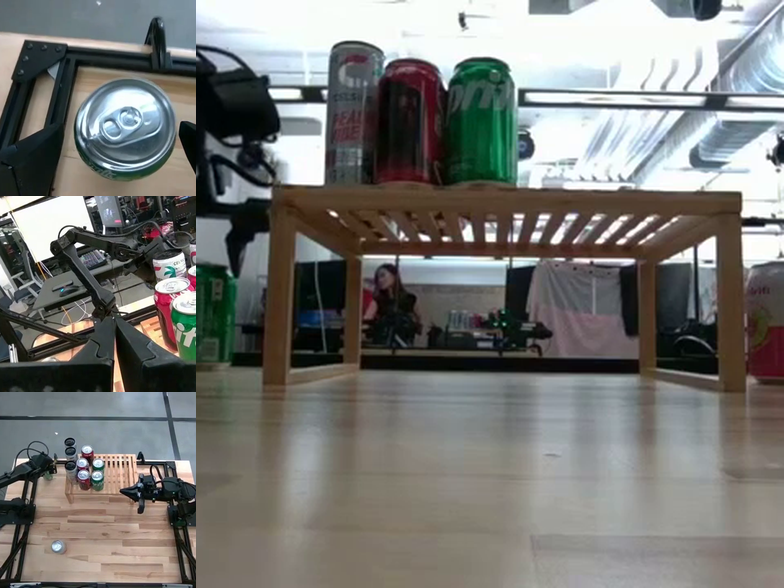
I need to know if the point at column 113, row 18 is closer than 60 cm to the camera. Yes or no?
No

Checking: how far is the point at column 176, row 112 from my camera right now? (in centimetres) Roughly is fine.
Approximately 21 cm

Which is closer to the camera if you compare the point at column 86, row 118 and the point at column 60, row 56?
The point at column 86, row 118

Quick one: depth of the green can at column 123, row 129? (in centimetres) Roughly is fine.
Approximately 11 cm

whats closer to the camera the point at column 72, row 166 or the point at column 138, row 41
The point at column 72, row 166

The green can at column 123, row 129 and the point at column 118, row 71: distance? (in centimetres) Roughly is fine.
Approximately 14 cm

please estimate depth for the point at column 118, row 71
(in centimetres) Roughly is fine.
Approximately 23 cm

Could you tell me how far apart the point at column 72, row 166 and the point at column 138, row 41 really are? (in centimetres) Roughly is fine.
Approximately 115 cm

